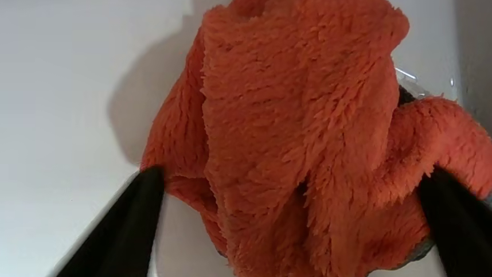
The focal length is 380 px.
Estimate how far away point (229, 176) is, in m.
0.105
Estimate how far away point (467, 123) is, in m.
0.120
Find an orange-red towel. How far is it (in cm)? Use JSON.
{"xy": [292, 153], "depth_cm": 10.0}
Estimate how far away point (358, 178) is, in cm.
10.8
